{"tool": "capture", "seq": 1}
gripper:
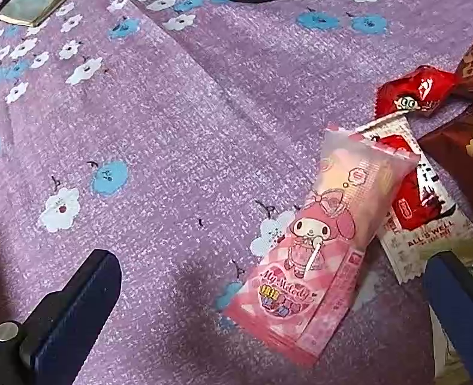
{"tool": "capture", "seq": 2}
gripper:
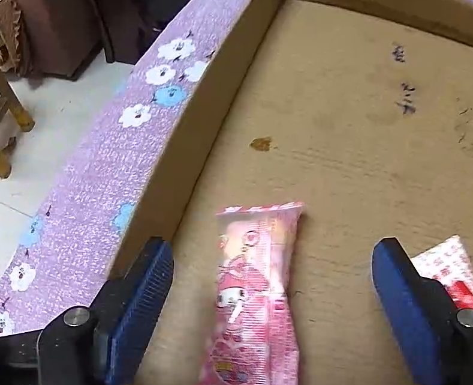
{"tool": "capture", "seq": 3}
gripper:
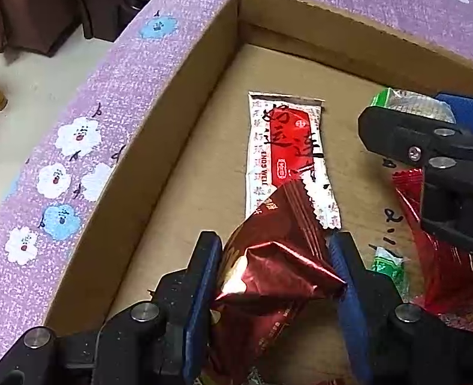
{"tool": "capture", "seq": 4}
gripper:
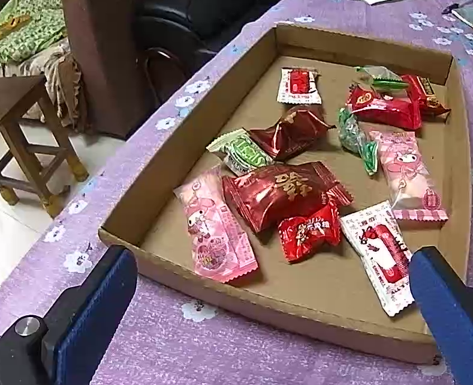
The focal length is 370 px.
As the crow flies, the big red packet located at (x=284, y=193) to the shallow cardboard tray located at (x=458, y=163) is 131 millimeters.
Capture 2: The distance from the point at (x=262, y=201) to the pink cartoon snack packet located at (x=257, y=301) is 58 millimeters.
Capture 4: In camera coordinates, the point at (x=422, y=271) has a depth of 100 millimeters.
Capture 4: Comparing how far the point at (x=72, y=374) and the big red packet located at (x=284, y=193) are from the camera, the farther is the big red packet located at (x=284, y=193).
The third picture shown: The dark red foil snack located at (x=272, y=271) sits 100 millimeters from the camera.
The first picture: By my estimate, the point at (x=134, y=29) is 227 millimeters from the camera.
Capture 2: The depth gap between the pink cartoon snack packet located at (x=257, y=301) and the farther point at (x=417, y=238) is 28 millimeters.
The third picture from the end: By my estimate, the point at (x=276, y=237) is 153 millimeters from the camera.
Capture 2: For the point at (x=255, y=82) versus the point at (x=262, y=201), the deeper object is the point at (x=255, y=82).
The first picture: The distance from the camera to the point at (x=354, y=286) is 131 millimeters.
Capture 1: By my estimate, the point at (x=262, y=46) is 199 millimeters from the camera.
